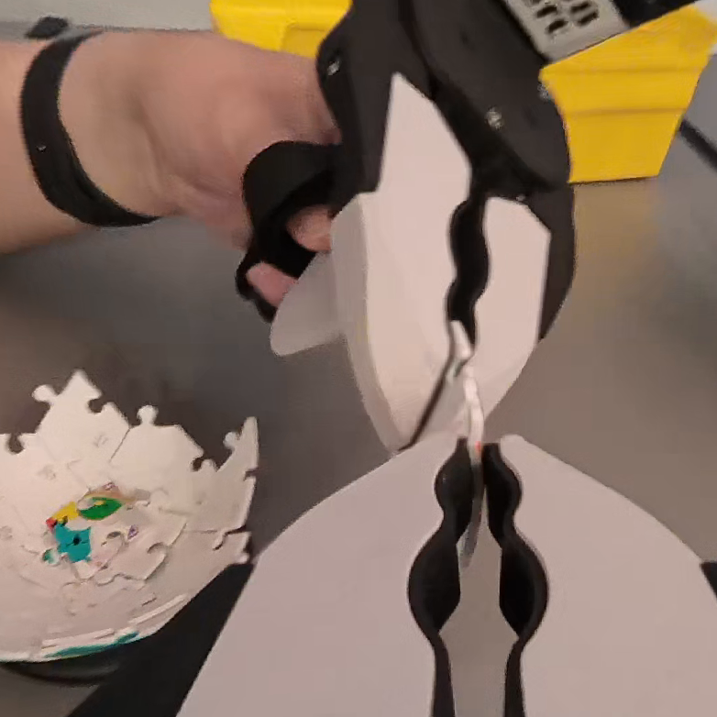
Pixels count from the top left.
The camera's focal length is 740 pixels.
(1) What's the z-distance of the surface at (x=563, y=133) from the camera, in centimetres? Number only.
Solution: 24.5
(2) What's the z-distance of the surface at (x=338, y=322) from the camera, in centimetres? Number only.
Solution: 18.3
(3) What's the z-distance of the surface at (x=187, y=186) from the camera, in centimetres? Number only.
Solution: 28.5
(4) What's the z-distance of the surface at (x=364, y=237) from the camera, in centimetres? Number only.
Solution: 17.0
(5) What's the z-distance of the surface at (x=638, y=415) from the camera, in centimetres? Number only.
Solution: 34.1
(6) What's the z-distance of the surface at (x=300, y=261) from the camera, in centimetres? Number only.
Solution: 21.3
